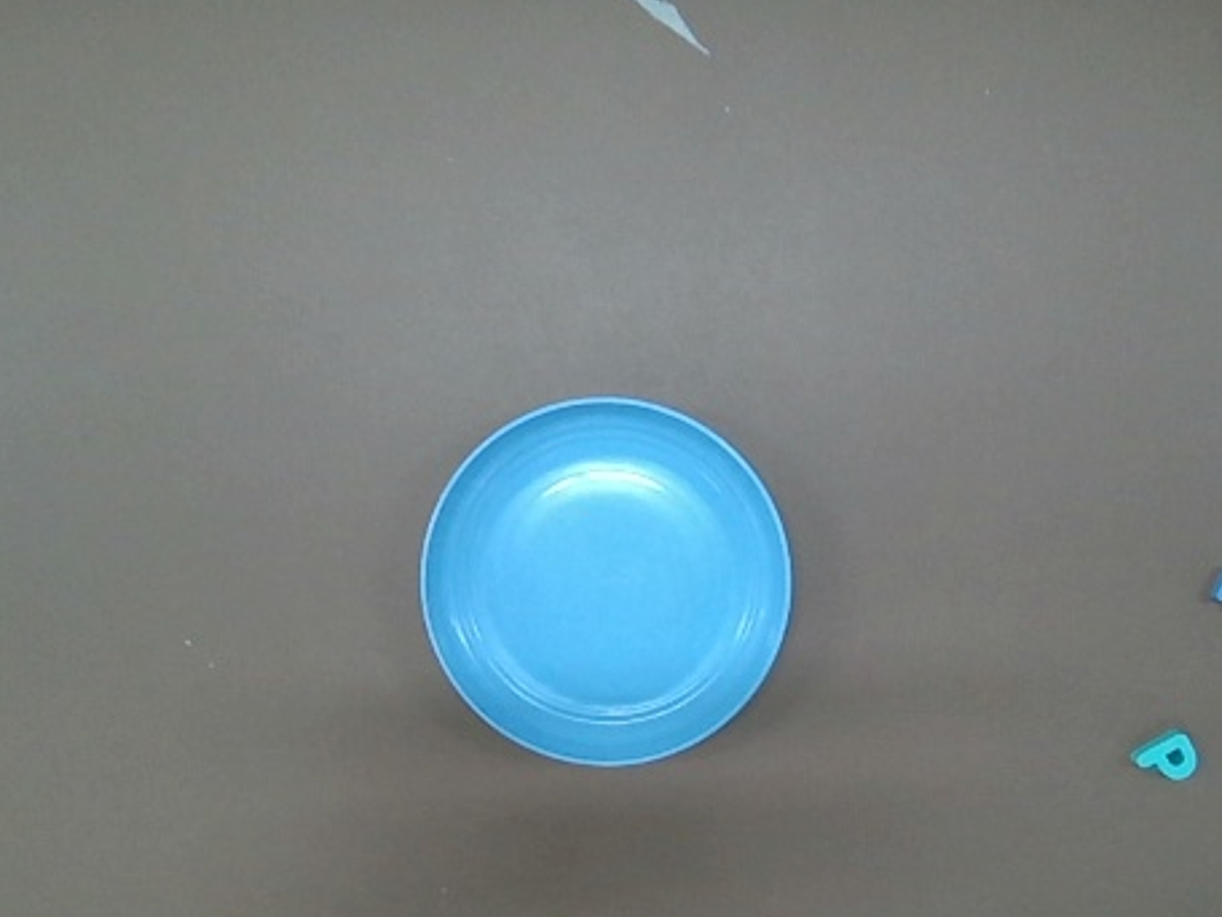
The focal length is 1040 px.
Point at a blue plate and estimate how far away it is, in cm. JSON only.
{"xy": [606, 585], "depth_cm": 57.5}
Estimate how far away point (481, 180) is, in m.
0.555
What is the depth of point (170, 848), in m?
0.600
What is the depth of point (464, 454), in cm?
57.2
